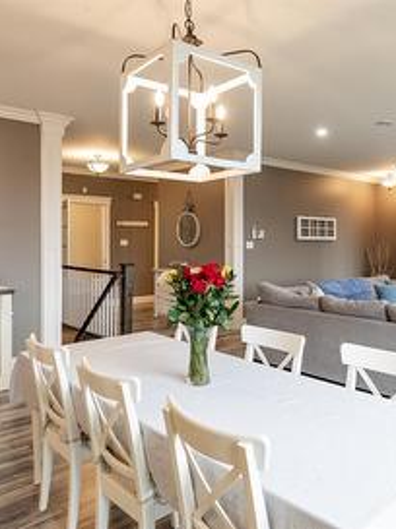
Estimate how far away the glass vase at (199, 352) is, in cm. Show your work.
Opposite edges: (199, 326), (199, 386)
True size ≈ 27.2 cm
Apparent size = 386 - 326 = 60 px
Focal length ≈ 480 px
Distance = focal length · true size / apparent size = 480 · 27.2 / 60 = 217.6 cm
